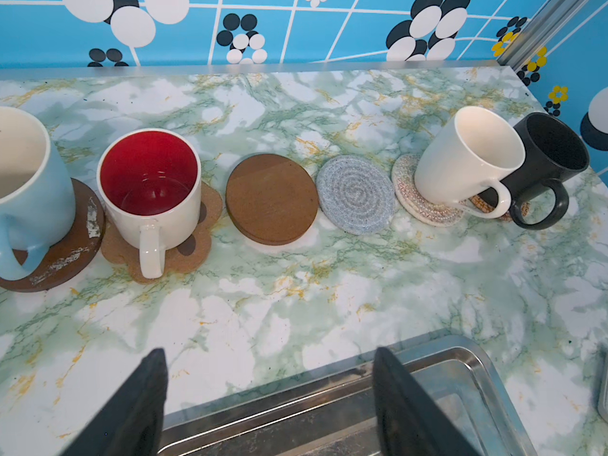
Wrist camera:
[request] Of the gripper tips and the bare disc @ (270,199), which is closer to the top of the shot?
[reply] The bare disc @ (270,199)
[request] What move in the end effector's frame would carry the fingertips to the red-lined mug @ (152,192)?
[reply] Left 11.9 centimetres, down 7.7 centimetres and forward 24.4 centimetres
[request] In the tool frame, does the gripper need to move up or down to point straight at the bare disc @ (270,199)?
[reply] Down
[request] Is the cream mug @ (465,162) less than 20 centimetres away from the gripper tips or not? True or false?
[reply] False
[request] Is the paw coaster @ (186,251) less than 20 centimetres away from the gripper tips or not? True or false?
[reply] False
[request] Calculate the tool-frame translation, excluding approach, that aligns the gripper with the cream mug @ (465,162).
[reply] Right 21.2 centimetres and down 4.8 centimetres
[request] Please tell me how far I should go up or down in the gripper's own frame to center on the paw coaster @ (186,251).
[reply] Down 12.2 centimetres
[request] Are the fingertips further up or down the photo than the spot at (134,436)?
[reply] Up
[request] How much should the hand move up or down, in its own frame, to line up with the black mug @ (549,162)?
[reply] Down 5.6 centimetres
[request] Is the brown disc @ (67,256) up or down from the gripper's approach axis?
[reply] Down
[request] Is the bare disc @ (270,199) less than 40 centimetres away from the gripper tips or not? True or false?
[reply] True
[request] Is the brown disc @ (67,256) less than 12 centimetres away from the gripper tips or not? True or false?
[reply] False
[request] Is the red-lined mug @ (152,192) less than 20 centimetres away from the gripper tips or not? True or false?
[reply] False
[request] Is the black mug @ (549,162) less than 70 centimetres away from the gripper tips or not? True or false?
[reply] True
